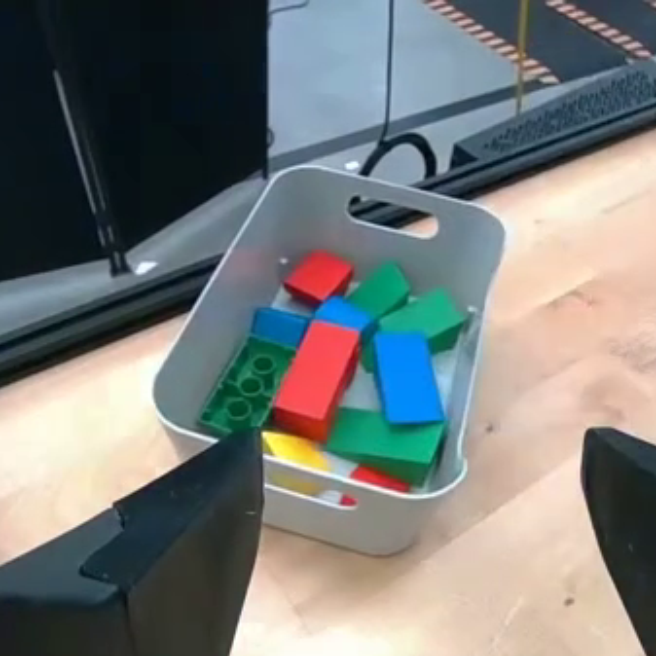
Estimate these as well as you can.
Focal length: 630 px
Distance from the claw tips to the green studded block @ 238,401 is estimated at twenty-four centimetres.
